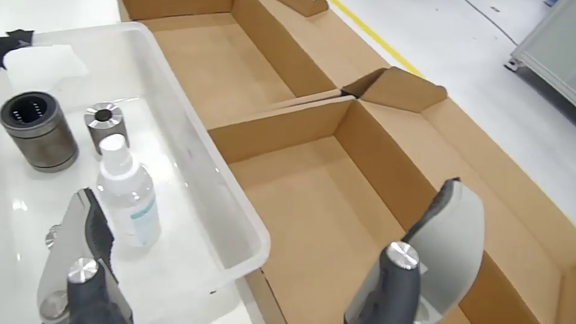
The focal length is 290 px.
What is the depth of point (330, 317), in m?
0.278
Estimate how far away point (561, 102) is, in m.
2.275
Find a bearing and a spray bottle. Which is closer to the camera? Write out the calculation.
Bearing: at (37, 132), depth ≈ 26.4 cm
Spray bottle: at (127, 195), depth ≈ 20.9 cm
Comparison: 20.9 < 26.4
Closer: spray bottle
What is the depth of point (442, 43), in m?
2.289
